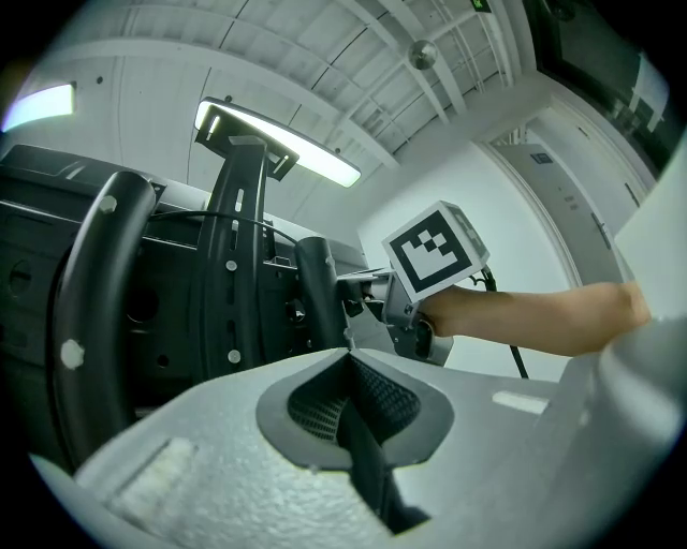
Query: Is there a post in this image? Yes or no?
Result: yes
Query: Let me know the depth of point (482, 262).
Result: approximately 98 mm
